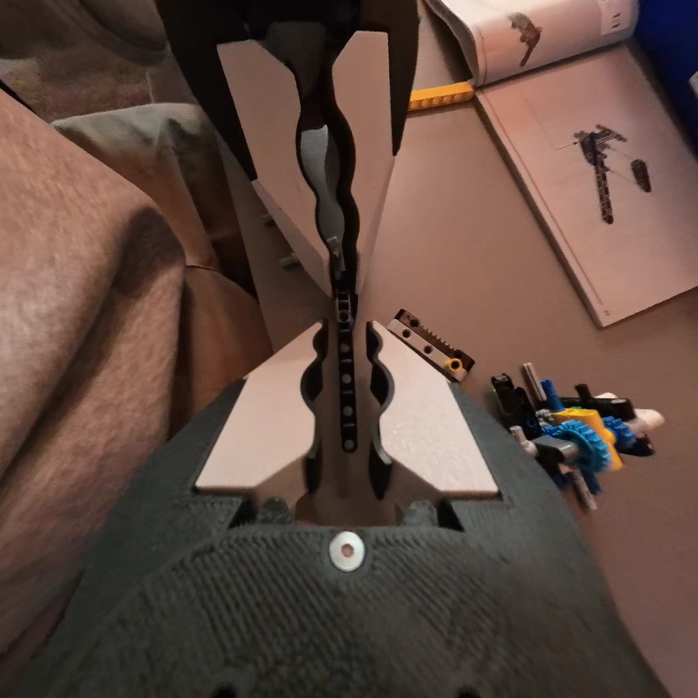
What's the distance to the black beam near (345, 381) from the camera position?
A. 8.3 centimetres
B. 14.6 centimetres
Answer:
B.
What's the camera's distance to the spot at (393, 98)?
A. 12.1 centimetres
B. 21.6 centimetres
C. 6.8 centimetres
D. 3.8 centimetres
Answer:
A.
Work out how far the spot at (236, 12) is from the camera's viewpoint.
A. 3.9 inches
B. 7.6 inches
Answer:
A.
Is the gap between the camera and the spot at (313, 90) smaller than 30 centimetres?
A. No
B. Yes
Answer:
B.
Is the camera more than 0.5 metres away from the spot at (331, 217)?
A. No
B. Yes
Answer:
A.
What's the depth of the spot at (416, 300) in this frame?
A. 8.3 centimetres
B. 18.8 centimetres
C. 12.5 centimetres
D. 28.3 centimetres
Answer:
B.
